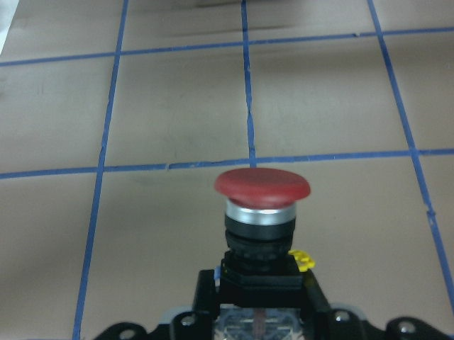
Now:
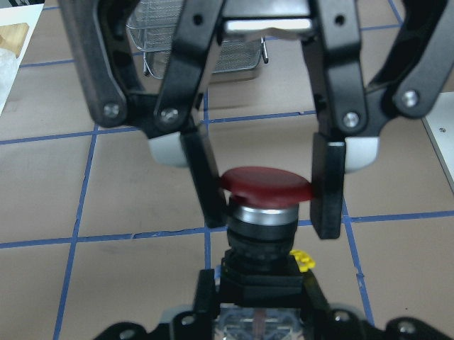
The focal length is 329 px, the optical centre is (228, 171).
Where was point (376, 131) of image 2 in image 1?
moved
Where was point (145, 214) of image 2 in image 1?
[180, 143]
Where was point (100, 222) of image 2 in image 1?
[129, 151]
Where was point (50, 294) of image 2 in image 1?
[76, 226]
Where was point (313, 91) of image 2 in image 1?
moved
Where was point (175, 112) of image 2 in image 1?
moved
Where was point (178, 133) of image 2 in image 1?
moved
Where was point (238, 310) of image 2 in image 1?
moved
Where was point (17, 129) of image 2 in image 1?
[28, 49]
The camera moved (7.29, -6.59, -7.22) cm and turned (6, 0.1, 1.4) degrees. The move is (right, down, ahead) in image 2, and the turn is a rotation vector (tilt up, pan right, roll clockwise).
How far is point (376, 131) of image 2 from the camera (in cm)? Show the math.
In image 1: it moved, so can't triangulate
Depth: about 11.6 cm
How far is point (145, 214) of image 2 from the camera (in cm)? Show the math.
In image 1: (180, 143)
Lens distortion: small
With the camera's turn undone = (180, 143) rotated by (-6, -0.1, -1.4) degrees = (179, 179)
Parallax in y = 179 - 214 = -35 px
Pixels from centre = 179 - 171 = 8 px
Depth = (focal length * move down - pixels from centre * move ahead) / parallax = (329 * (-6.59) - 8 * (-7.22)) / (-35) = (-2168.11 - (-57.76)) / (-35) = -2110.35 / (-35) = 60.3 cm
